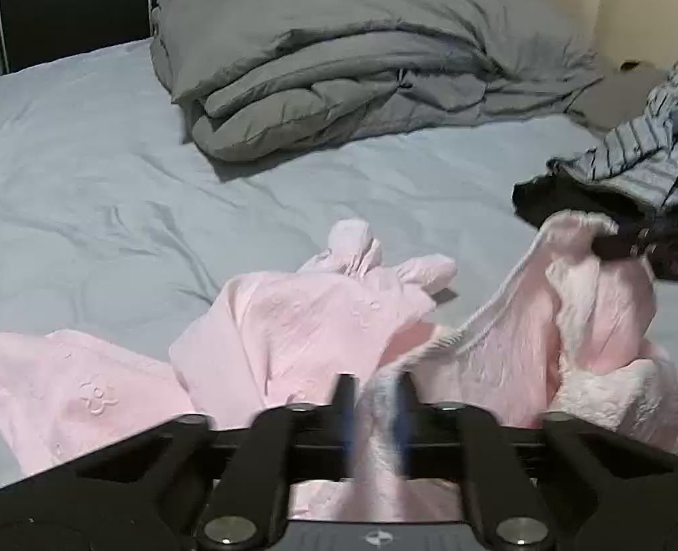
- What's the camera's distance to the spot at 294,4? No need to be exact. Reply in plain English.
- 75 cm from the camera.
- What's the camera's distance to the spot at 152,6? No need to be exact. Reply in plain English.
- 203 cm from the camera.
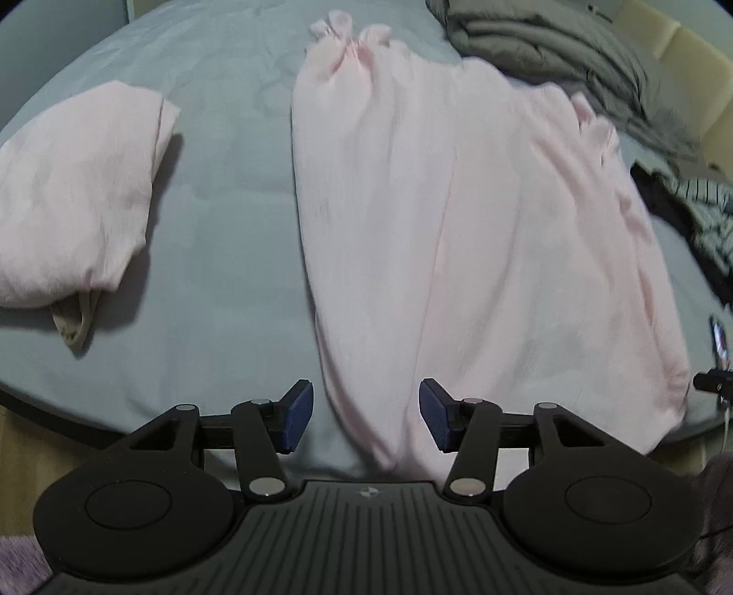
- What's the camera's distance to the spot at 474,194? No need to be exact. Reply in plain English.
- 29 cm from the camera.
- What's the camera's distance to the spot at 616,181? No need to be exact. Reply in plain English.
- 40 cm from the camera.
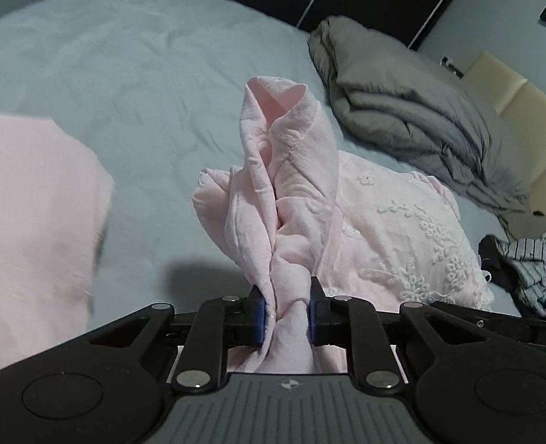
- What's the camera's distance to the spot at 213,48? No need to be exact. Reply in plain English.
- 72 cm from the camera.
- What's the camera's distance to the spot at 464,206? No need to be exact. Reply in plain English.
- 83 cm from the camera.
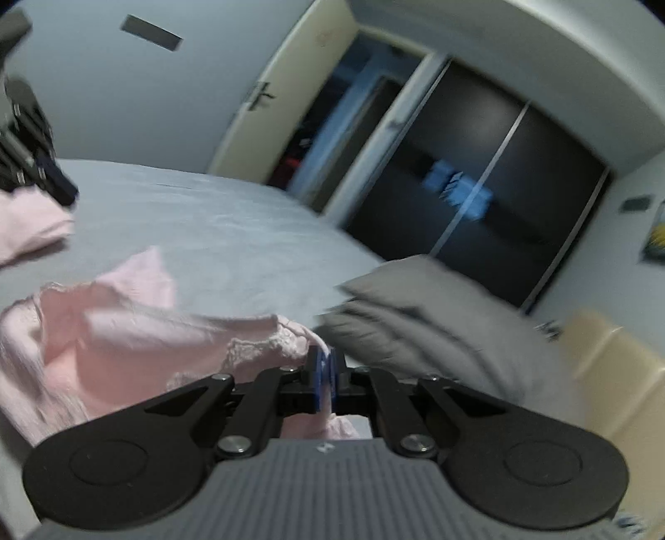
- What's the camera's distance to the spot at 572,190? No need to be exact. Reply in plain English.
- 186 cm from the camera.
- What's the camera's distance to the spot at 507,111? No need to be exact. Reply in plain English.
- 200 cm from the camera.
